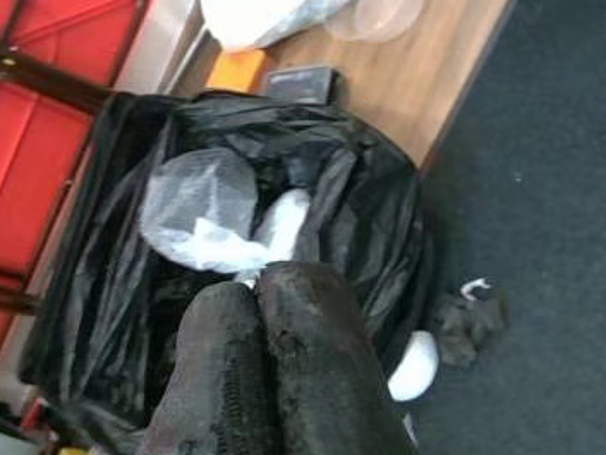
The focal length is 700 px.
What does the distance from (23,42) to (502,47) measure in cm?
76.2

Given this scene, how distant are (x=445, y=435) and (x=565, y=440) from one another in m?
0.143

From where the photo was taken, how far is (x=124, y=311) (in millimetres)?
915

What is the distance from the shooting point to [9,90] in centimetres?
113.3

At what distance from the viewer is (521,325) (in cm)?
85.3

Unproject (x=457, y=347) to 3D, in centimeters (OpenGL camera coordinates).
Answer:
(18.0, -14.1, -86.6)

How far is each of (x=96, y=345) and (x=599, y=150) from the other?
66.5 cm

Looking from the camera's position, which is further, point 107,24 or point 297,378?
point 107,24

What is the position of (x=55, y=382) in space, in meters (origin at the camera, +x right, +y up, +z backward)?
(-0.359, -0.225, -0.998)

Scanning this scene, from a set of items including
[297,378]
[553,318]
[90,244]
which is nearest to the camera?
[297,378]

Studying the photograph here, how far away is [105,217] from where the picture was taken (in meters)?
0.963

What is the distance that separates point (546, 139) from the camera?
0.889m

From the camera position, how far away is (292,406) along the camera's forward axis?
0.072m

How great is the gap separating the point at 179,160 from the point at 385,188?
26.2cm

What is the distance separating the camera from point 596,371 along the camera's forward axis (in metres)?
0.785

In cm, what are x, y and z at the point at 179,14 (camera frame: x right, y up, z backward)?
(-24.6, 42.4, -135.2)

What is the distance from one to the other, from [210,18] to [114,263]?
20.56 inches

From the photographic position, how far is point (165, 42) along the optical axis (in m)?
1.347

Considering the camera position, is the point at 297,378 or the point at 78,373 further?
the point at 78,373

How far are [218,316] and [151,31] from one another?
4.366 feet

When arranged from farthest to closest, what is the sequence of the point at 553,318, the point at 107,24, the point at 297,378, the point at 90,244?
the point at 107,24 > the point at 90,244 > the point at 553,318 > the point at 297,378

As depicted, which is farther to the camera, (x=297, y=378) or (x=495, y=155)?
(x=495, y=155)

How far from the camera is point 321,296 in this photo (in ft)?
0.286
